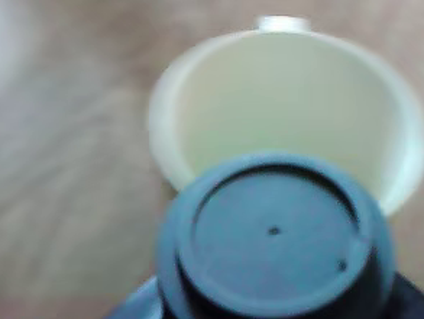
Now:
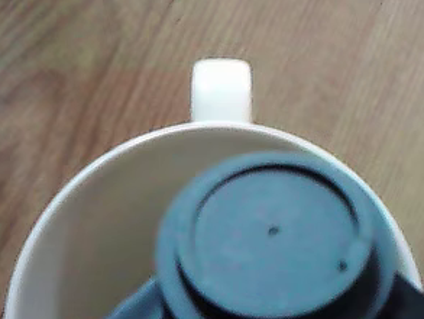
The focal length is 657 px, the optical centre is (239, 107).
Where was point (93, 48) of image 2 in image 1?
[174, 55]
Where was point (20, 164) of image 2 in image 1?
[121, 123]
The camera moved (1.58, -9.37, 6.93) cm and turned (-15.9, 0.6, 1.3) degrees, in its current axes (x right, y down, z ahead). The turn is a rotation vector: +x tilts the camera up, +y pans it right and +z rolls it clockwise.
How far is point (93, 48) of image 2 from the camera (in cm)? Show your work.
Match in image 1: (174, 55)
Lens distortion: small
With the camera's turn undone = (174, 55) rotated by (15.9, -0.6, -1.3) degrees = (159, -136)
Disparity in y = -136 - 48 = -184 px
Pixels from centre = -136 - 107 = -243 px
Depth = (focal length * move down - pixels from centre * move ahead) / disparity = (657 * (-9.37) - (-243) * 6.93) / (-184) = (-6156.09 - (-1683.99)) / (-184) = -4472.1 / (-184) = 24.3 cm
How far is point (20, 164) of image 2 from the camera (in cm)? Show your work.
Match in image 1: (121, 123)
Lens distortion: small
With the camera's turn undone = (121, 123) rotated by (15.9, -0.6, -1.3) degrees = (108, -60)
Disparity in y = -60 - 164 = -224 px
Pixels from centre = -60 - 107 = -167 px
Depth = (focal length * move down - pixels from centre * move ahead) / disparity = (657 * (-9.37) - (-167) * 6.93) / (-224) = (-6156.09 - (-1157.31)) / (-224) = -4998.78 / (-224) = 22.3 cm
